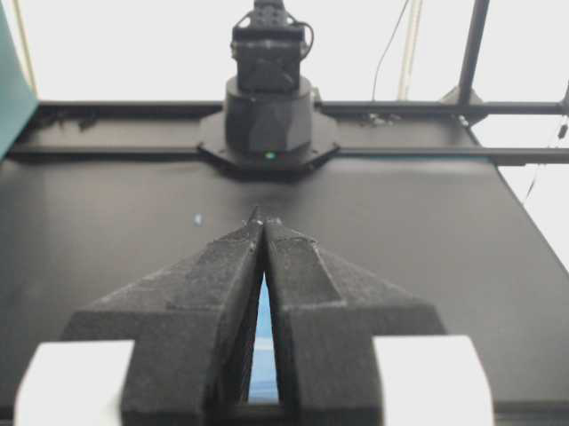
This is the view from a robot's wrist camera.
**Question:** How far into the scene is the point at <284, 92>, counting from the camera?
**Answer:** Depth: 71.7 centimetres.

